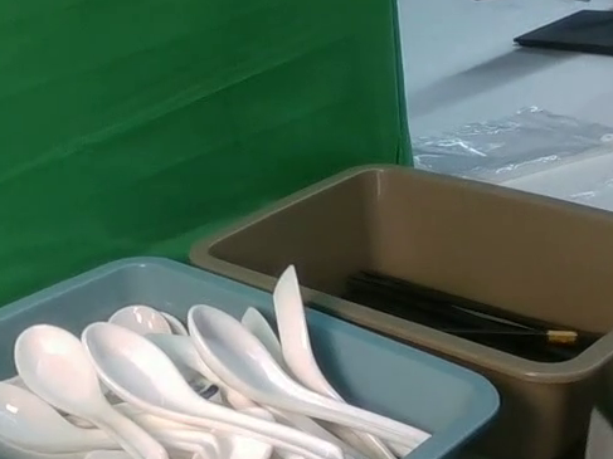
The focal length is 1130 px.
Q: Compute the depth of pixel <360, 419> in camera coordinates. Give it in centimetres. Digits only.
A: 63.1
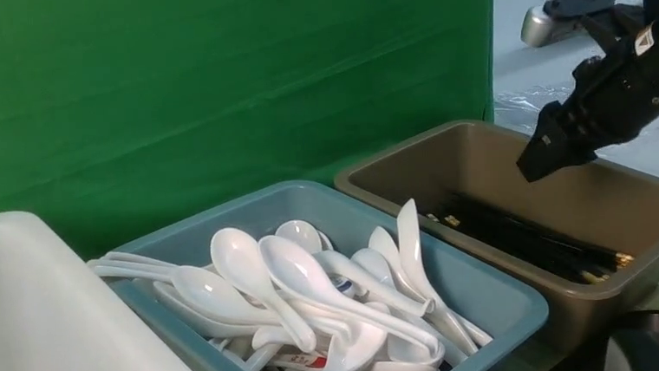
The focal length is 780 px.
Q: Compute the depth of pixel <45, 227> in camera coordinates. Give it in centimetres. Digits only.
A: 59.6
